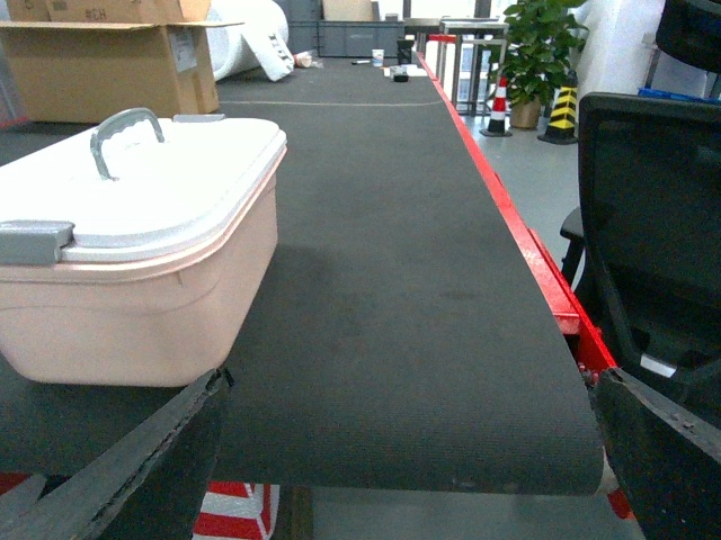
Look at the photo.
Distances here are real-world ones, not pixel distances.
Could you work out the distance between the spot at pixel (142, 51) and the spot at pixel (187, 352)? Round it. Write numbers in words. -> One hundred nine centimetres
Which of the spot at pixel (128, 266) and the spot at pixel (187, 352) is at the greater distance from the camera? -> The spot at pixel (187, 352)
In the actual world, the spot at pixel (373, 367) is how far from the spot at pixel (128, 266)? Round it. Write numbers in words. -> Twenty-two centimetres
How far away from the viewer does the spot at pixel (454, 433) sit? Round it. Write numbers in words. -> Thirty-seven centimetres
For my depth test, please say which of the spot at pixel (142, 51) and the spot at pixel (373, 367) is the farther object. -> The spot at pixel (142, 51)
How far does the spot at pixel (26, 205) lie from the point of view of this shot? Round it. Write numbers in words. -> Thirty-two centimetres
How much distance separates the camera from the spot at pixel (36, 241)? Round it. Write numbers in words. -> Twenty-eight centimetres
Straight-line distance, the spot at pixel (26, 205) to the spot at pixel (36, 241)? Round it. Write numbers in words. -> Six centimetres
